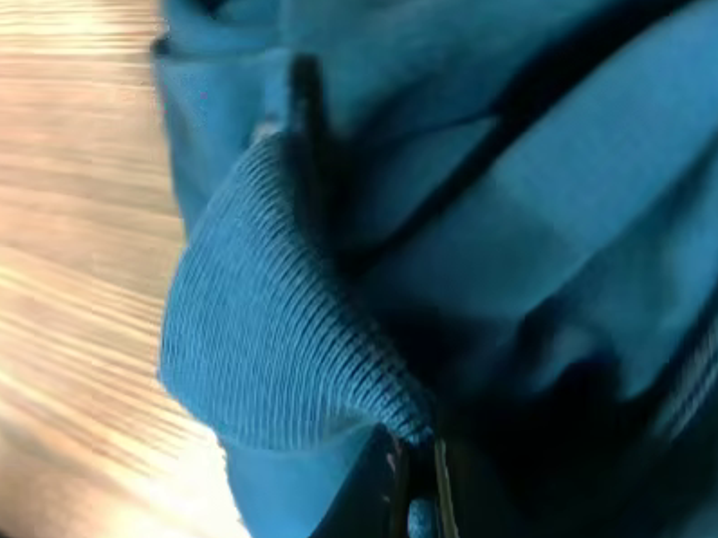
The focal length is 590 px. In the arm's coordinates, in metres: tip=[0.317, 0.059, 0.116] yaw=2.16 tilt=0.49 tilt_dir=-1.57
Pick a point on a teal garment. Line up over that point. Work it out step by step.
Teal garment: pixel (493, 259)
Going straight down, the gripper lands at: (547, 305)
Offset right in the image ≈ -0.013 m
Offset up in the image ≈ 0.015 m
Image right, in the arm's axes = (cos(yaw), sin(yaw)) = (cos(2.16), sin(2.16)) = (-0.556, 0.831)
Image up, in the arm's axes = (-sin(yaw), cos(yaw)) = (-0.831, -0.556)
Move = offset right × image right + offset up × image up = -0.013 × (-0.556, 0.831) + 0.015 × (-0.831, -0.556) = (-0.005, -0.019) m
New position = tip + move = (0.317, 0.059) + (-0.005, -0.019) = (0.312, 0.040) m
Distance to move = √((-0.005)² + (-0.019)²) = 0.01965 m
Already lined up (within 0.02 m)? 0.01965 < 0.02, so yes
